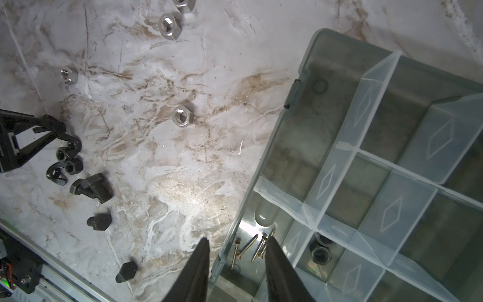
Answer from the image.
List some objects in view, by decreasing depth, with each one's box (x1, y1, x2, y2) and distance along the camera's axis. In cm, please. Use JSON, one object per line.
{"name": "black hex nut", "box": [56, 147, 68, 162], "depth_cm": 26.9}
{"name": "black hex nut", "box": [65, 158, 83, 175], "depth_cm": 26.1}
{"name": "black hex bolt", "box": [87, 214, 112, 231], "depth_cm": 25.5}
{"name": "black hex nut", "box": [115, 261, 138, 283], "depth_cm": 25.4}
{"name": "black hex bolt", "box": [70, 178, 97, 199], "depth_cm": 25.3}
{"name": "black hex bolt", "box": [81, 173, 113, 204], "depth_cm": 25.0}
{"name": "silver hex nut", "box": [60, 66, 78, 85], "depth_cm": 24.9}
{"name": "silver hex nut", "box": [172, 105, 194, 127], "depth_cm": 22.7}
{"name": "silver hex nut", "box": [158, 14, 182, 40], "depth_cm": 22.0}
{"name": "clear plastic organizer box", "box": [246, 30, 483, 302], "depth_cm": 16.0}

